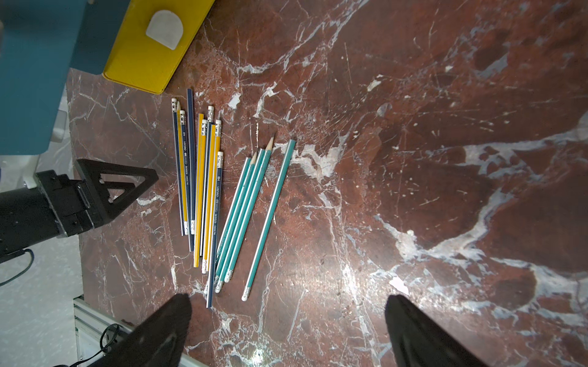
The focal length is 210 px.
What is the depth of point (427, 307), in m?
0.165
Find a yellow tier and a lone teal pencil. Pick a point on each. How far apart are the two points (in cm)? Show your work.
Yellow tier: pixel (150, 47), depth: about 25.6 cm
Lone teal pencil: pixel (270, 215), depth: about 22.8 cm
Gap across the image: about 24.3 cm
Depth gap = 25.6 - 22.8 = 2.8 cm
Straight-line distance = sqrt(gap across the image^2 + depth gap^2) = sqrt(24.3^2 + 2.8^2) = 24.5 cm
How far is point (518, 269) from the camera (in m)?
0.139
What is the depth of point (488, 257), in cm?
14.6
